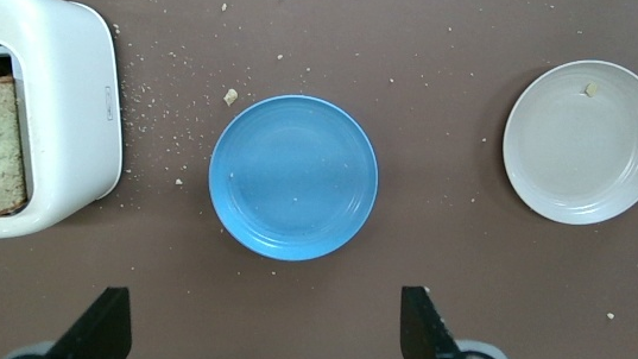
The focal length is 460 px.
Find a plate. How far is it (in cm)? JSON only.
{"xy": [586, 132], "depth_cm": 55.5}
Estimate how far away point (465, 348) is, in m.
0.56
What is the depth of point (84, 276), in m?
0.57
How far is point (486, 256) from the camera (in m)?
0.58
